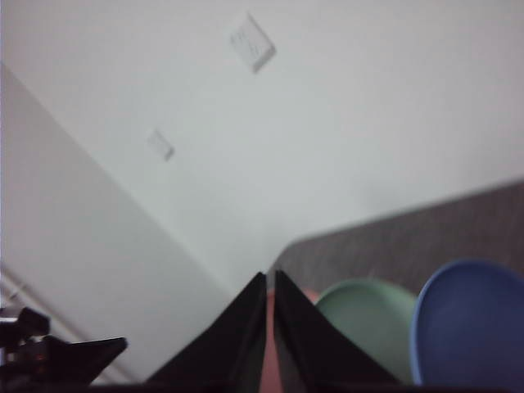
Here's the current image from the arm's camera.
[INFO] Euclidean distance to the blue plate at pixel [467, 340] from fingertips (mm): 302
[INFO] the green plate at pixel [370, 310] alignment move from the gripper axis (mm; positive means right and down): [127, 230]
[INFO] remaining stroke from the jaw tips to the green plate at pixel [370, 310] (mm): 274
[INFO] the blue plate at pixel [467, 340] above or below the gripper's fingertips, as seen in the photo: below
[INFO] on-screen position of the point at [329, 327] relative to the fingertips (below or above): below
